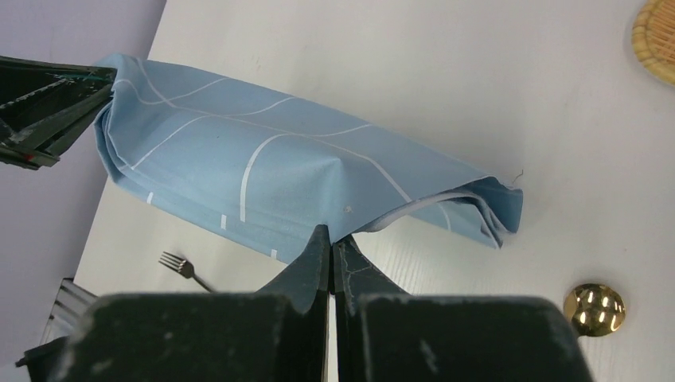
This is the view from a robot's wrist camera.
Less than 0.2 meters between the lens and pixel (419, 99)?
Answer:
nope
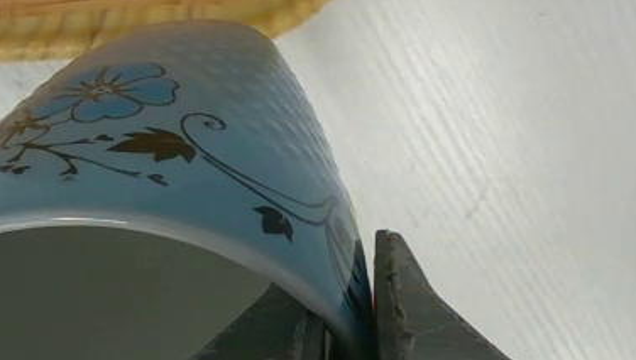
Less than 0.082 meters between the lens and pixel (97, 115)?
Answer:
nope
